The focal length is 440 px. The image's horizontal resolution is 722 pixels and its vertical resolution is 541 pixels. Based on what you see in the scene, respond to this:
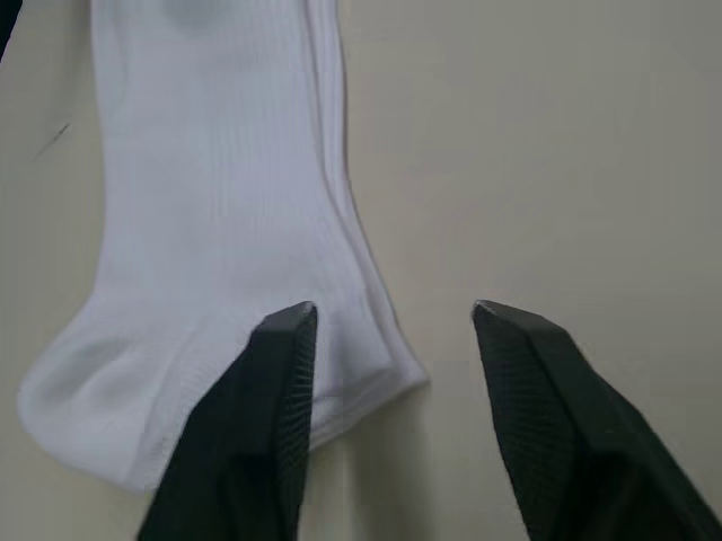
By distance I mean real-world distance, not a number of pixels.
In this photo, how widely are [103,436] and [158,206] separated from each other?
0.074 meters

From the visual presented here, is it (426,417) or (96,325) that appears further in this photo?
(96,325)

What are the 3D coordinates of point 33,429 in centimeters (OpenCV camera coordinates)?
(-9.9, 4.9, 13.0)

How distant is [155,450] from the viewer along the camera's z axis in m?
0.118

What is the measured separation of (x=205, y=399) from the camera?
65mm

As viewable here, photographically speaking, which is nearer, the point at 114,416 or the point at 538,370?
the point at 538,370

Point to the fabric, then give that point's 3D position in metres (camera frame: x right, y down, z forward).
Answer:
(214, 203), at (-0.048, -0.021, 0.144)

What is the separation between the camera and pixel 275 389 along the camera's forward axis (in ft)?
0.214

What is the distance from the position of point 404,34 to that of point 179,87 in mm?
87

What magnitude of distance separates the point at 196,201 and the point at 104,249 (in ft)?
0.123

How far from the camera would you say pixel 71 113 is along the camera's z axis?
178mm

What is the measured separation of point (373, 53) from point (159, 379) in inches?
5.00

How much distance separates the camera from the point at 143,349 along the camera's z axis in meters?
0.130

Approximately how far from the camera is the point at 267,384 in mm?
66

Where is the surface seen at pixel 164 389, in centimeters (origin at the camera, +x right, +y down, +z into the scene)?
(-5.6, 3.4, 12.3)

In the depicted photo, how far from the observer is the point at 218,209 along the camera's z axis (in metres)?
0.143

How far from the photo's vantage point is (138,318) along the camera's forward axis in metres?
0.135

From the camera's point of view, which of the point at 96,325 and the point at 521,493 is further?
the point at 96,325
